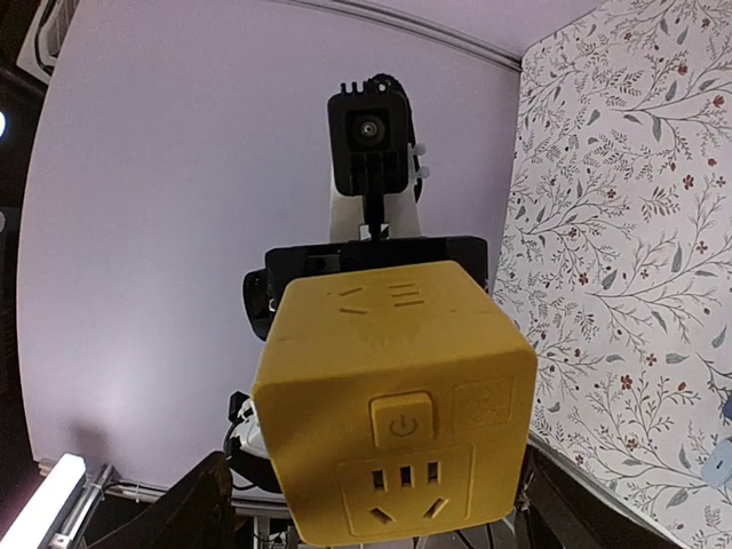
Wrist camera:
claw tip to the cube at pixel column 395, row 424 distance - 2.9 centimeters
